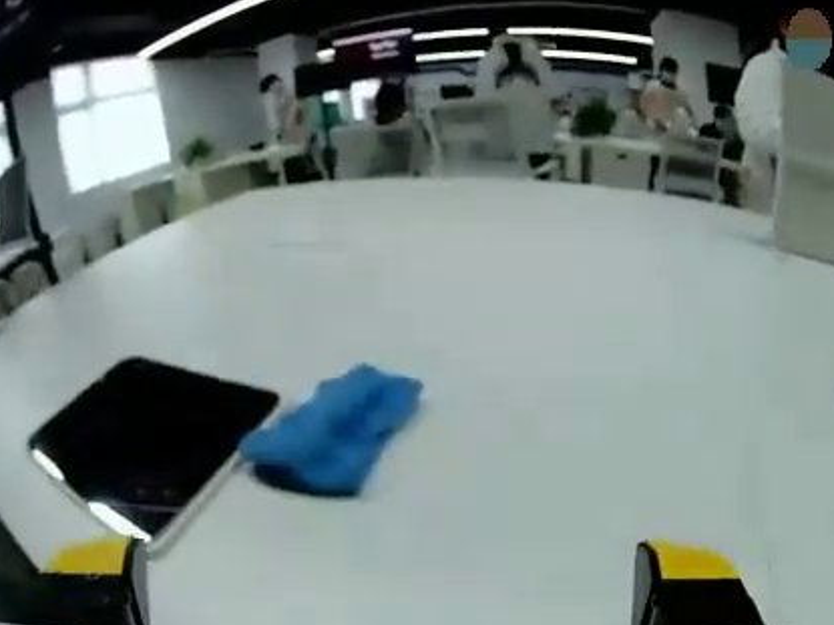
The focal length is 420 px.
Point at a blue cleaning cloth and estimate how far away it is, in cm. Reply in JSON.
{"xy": [318, 451], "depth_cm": 24.5}
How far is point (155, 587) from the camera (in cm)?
18.9
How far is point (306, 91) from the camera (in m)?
3.521
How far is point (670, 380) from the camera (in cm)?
28.0
